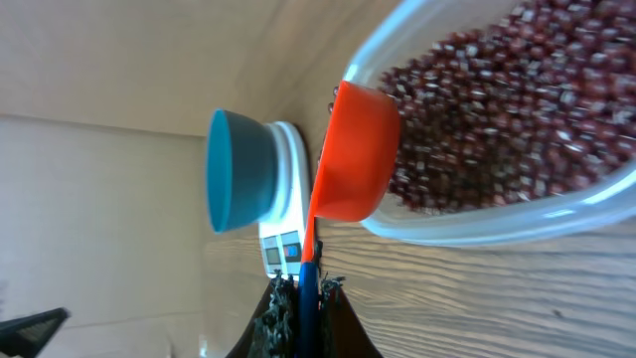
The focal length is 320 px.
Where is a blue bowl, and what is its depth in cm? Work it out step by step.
Location: (241, 149)
Opposite edges: (241, 115), (241, 226)
Span in pixels = 226 − 115 = 111 px
Actual span ≈ 13.7 cm
Distance = focal length × actual span ÷ span in pixels = 320 × 13.7 ÷ 111 = 39.5 cm
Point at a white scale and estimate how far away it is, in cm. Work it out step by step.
Location: (283, 222)
Opposite edges: (279, 268), (290, 124)
Span in pixels = √((290 − 279)² + (268 − 124)²) = 144 px
Actual span ≈ 19.9 cm
Distance = focal length × actual span ÷ span in pixels = 320 × 19.9 ÷ 144 = 44.2 cm
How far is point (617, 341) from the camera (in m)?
0.14
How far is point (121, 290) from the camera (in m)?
1.03
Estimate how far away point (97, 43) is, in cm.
61.5
